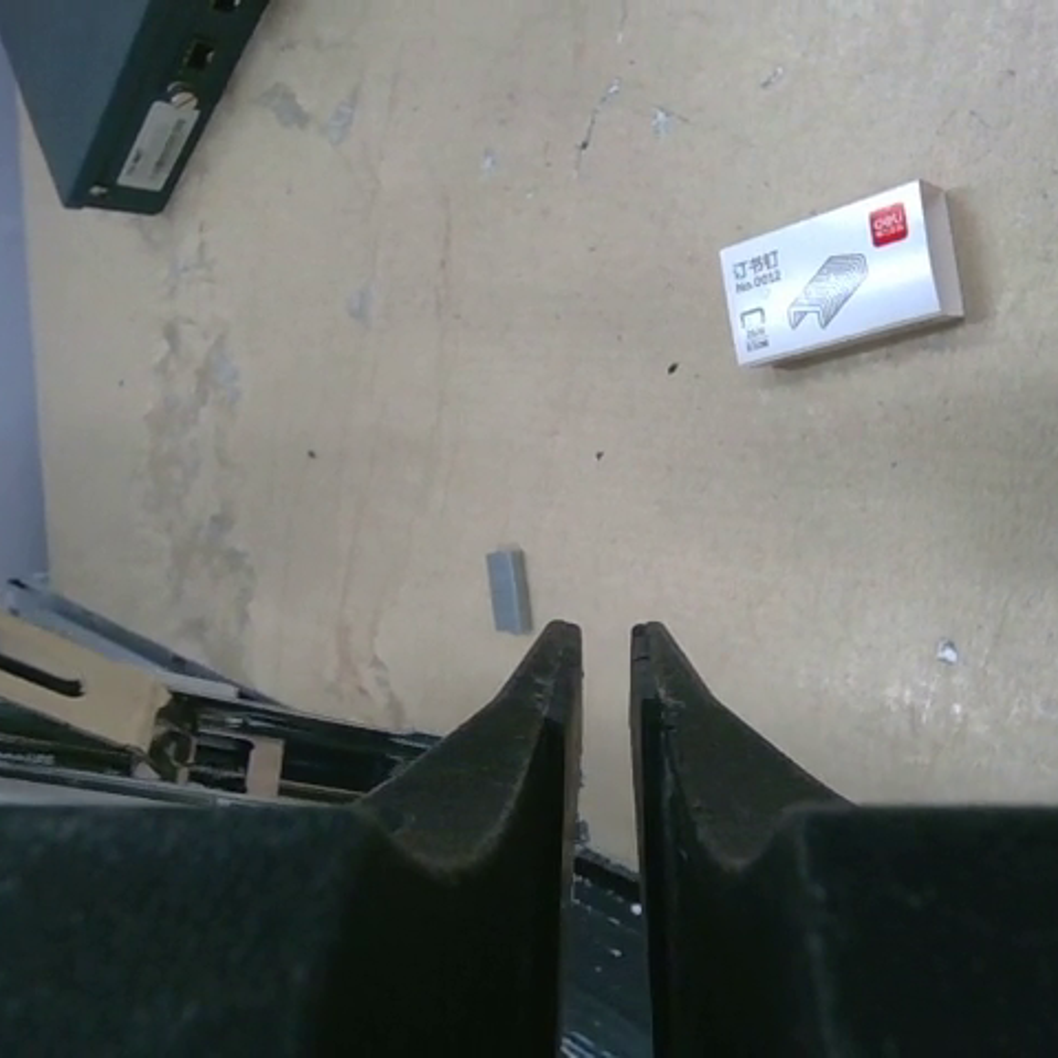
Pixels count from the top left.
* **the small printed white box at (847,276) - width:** 0.031 m
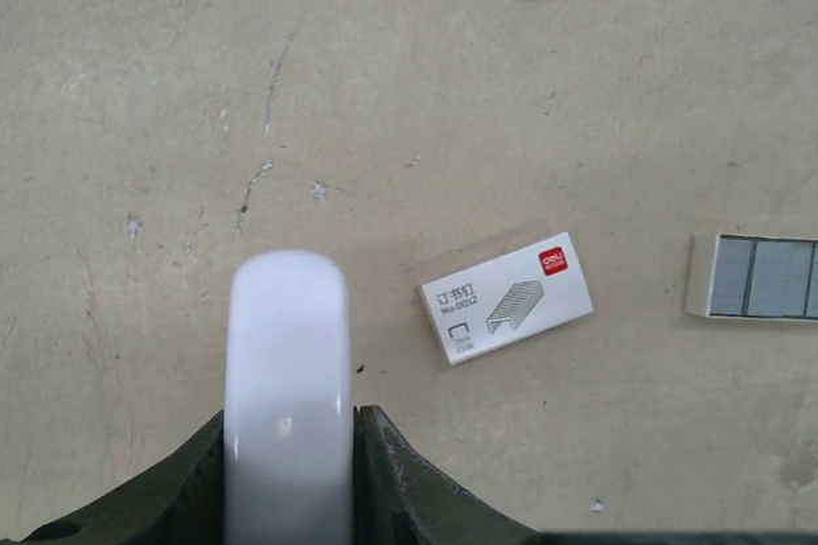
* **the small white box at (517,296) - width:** 0.030 m
